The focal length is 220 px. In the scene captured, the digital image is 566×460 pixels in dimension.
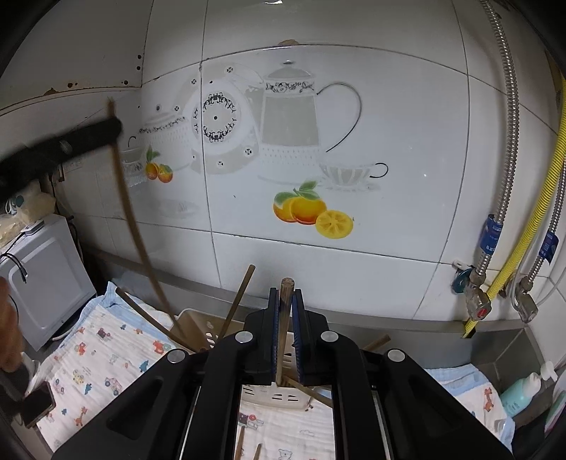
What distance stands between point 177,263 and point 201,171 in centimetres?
18.8

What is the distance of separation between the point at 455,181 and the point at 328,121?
0.163m

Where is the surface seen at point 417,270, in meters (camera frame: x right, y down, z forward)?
(0.182, 0.041, 0.252)

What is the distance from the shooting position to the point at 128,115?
9.99 inches

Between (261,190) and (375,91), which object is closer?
(375,91)

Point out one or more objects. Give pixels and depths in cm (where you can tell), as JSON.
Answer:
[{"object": "white appliance", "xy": [46, 279]}, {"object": "patterned cloth", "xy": [99, 357]}, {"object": "phone", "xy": [36, 408]}, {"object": "bottle", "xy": [520, 391]}, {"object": "holder", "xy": [192, 314], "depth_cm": 27.7}]

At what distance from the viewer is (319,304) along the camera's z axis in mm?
322

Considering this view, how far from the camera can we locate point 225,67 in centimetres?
19.6

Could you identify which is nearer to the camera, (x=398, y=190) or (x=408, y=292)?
(x=398, y=190)

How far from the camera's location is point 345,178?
228 mm

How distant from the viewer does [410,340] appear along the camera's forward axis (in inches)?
11.15

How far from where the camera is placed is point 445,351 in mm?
275

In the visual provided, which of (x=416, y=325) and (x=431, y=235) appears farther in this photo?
(x=416, y=325)

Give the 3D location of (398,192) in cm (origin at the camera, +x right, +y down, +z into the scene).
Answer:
(13.1, -5.4, 21.7)

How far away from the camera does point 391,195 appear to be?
22.1cm

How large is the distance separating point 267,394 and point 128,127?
467 millimetres

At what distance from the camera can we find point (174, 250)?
0.358m

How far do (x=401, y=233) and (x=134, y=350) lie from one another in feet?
1.689
